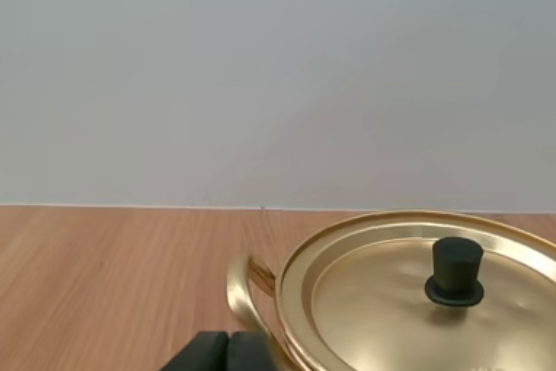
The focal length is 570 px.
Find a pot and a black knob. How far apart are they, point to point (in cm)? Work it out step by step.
Pot: pixel (454, 346), depth ≈ 24.2 cm
Black knob: pixel (454, 287), depth ≈ 26.3 cm
Difference in the image plane ≈ 2.4 cm
Depth difference = 26.3 − 24.2 = 2.1 cm
Straight-line distance = √(difference in the image plane² + depth difference²) = √(2.4² + 2.1²) = 3.2 cm
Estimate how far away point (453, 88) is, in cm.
46.0
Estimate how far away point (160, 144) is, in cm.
48.2
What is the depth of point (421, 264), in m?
0.299
